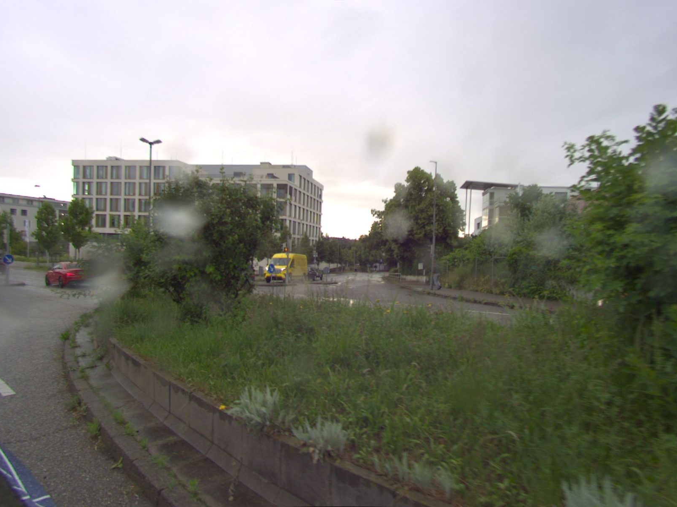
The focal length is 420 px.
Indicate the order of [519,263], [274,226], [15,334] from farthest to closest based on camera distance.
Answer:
[519,263] > [15,334] > [274,226]

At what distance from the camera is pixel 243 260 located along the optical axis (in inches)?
223

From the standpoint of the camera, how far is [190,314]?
7119 mm

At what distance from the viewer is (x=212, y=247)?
565 centimetres

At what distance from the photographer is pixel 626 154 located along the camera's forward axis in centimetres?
288

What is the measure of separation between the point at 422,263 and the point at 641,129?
1528 inches

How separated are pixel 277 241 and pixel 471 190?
7596 cm

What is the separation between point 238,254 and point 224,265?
9.7 inches

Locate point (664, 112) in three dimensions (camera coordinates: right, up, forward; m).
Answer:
(2.28, 0.96, 2.93)

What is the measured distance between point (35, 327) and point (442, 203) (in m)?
34.5

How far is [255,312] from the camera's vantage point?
7080mm

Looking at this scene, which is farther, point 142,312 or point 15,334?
point 15,334

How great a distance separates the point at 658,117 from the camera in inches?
117

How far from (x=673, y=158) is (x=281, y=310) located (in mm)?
5131

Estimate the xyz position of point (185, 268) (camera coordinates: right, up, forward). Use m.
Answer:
(-2.00, -0.19, 5.55)

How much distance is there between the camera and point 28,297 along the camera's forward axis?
731 inches

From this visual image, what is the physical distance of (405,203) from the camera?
41.5 metres

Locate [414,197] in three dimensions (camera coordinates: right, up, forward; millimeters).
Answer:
(7407, 5384, 41240)

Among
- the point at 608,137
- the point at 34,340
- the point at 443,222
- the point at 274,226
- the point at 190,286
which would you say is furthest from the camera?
the point at 443,222

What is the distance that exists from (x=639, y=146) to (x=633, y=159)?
181mm

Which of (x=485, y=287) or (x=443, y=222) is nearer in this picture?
(x=485, y=287)

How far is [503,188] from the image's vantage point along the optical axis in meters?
72.6

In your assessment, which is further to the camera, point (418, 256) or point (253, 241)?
point (418, 256)
